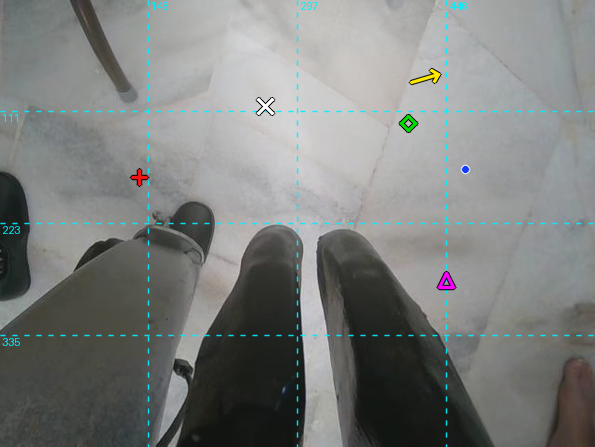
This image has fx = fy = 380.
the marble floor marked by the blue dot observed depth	0.693 meters.
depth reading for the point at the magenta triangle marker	0.712 meters.
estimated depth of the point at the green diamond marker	0.667 meters.
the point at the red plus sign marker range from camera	0.613 meters.
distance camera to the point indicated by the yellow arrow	0.665 meters.
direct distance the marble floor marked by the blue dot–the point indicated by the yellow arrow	0.179 meters.
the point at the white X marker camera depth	0.628 meters.
